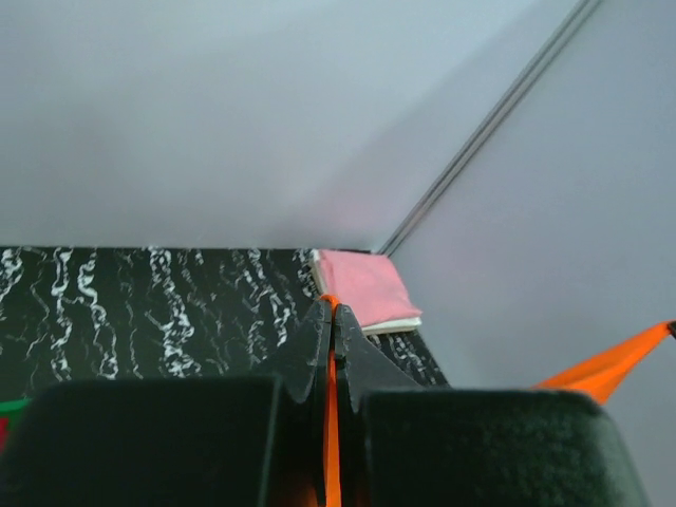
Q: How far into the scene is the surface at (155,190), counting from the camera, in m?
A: About 0.730m.
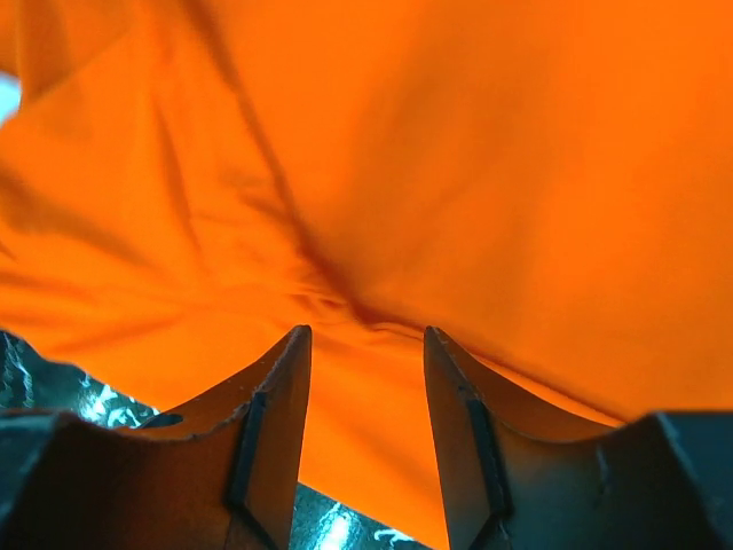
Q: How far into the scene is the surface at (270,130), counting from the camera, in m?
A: About 0.201m.
